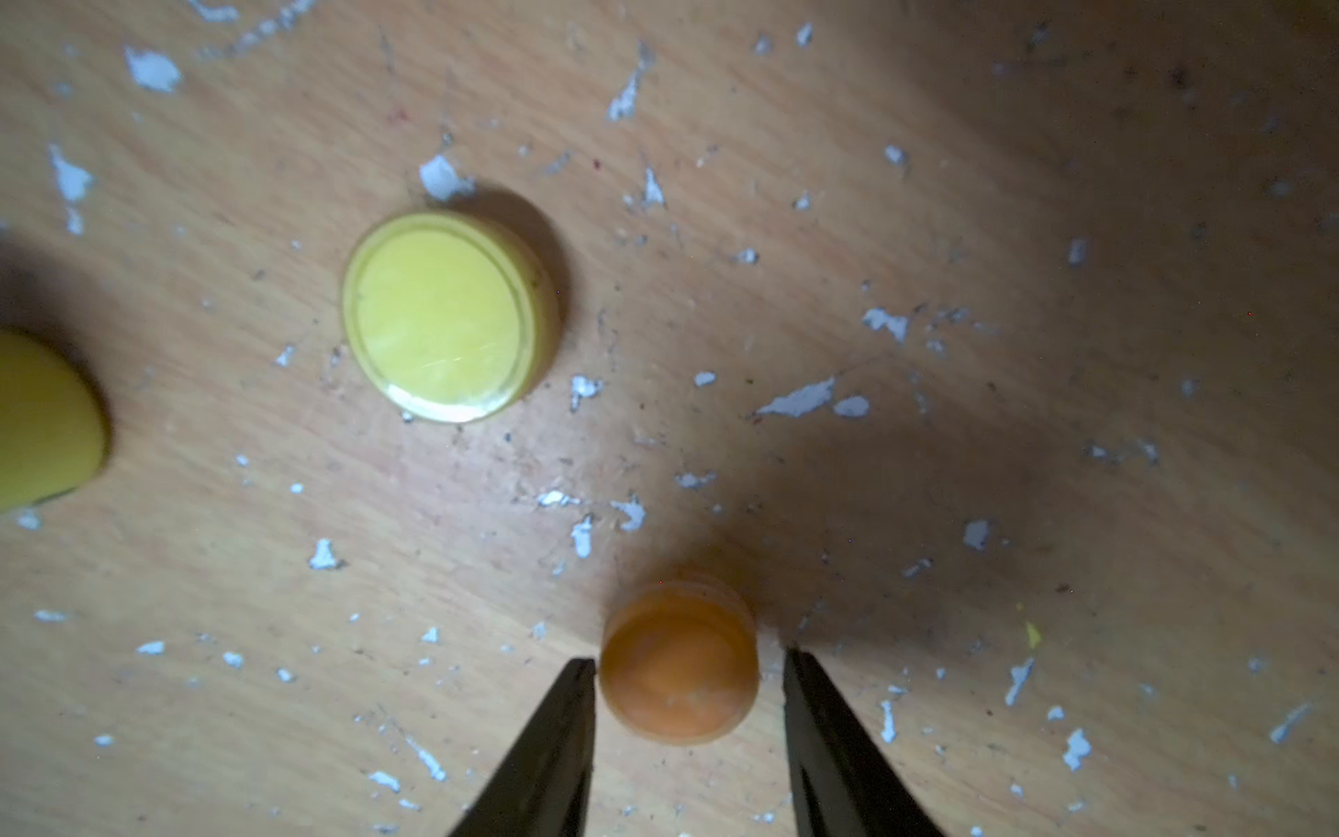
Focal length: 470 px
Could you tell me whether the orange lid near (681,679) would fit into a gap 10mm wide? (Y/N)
N
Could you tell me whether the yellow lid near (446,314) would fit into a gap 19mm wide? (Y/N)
N
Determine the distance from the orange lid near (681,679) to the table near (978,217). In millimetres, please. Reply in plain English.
A string stretched from the orange lid near (681,679) to the table near (978,217) would measure 93mm.
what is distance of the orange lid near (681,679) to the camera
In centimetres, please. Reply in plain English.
The orange lid near (681,679) lies at roughly 8.8cm from the camera.
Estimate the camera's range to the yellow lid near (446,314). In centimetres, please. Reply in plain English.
Seen from the camera, the yellow lid near (446,314) lies at a depth of 7.8cm.
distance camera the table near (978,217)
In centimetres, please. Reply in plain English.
Looking through the camera, the table near (978,217) is about 7.9cm away.
